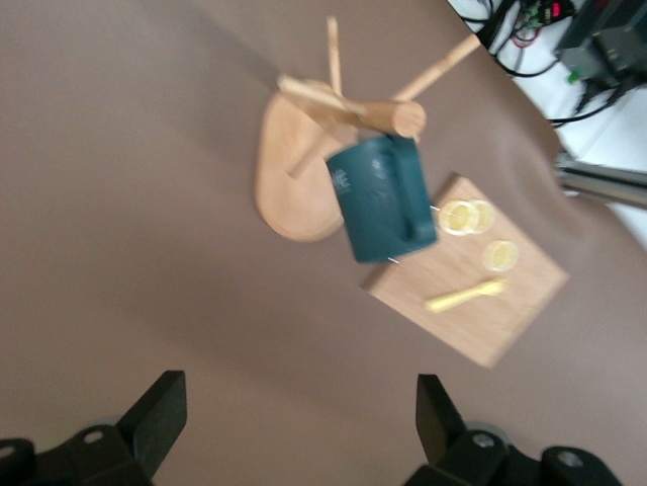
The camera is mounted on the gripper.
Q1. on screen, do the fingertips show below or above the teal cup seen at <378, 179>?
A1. below

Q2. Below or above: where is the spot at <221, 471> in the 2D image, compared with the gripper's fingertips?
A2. below

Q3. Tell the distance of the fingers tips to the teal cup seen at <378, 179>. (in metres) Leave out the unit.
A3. 0.192

